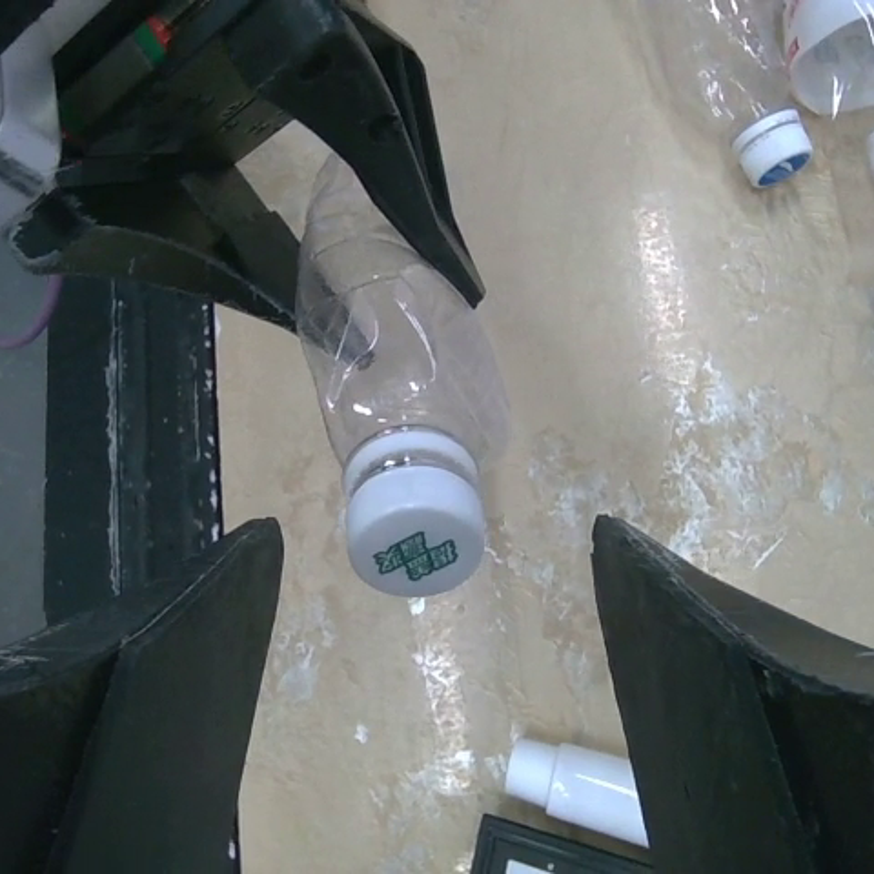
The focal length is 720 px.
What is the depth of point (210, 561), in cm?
11.6
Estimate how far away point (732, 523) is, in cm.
33.6
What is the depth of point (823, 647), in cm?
7.9
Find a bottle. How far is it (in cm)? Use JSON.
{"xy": [412, 392], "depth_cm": 16.9}
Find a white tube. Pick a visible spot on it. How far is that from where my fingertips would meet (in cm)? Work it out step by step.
Where the fingertips would meet: at (433, 534), depth: about 14.9 cm
White tube: at (585, 787), depth: about 30.5 cm
Ahead = object depth - fingertip depth = 30.5 - 14.9 = 15.6 cm
Right of the fingertips: about 6.3 cm
Down from the fingertips: about 12.7 cm
Straight-line distance = sqrt(ahead^2 + right^2 + down^2) = sqrt(15.6^2 + 6.3^2 + 12.7^2) = 21.1 cm
